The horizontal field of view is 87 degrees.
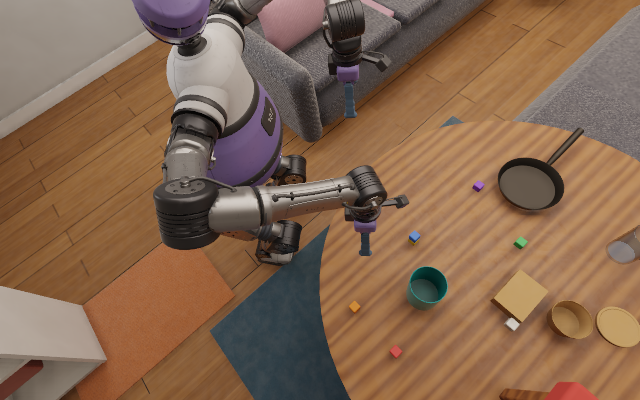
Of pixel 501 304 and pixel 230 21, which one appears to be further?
pixel 230 21

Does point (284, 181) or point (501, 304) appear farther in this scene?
point (284, 181)

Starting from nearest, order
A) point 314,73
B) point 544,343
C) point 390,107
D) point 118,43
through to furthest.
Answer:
point 544,343, point 314,73, point 390,107, point 118,43

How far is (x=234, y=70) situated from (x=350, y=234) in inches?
22.42

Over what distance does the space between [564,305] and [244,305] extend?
1348 millimetres

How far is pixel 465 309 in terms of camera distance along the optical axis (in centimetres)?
89.9

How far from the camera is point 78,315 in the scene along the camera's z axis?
1.75 metres

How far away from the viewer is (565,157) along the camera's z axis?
3.479 feet

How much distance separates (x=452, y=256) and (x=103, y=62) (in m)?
3.01

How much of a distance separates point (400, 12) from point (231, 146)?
4.967 feet

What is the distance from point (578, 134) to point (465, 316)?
0.66 meters

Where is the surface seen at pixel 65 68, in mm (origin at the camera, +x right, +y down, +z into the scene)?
(-1943, -1004, 2581)

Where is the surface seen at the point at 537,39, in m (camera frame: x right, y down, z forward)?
(1.476, -1.089, 2.294)

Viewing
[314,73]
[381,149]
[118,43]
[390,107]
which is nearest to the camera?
[314,73]

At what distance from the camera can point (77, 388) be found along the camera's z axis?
1646 millimetres

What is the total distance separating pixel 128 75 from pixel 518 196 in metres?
2.90

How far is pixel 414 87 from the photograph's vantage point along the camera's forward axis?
224.7cm

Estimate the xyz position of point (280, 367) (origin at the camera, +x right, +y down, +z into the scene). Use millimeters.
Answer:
(-183, 774, 1562)

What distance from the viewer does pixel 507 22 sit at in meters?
2.41

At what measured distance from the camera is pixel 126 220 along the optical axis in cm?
207.3

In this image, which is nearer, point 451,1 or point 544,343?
point 544,343

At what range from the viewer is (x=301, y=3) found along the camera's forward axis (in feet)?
5.62

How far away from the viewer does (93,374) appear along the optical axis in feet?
5.47
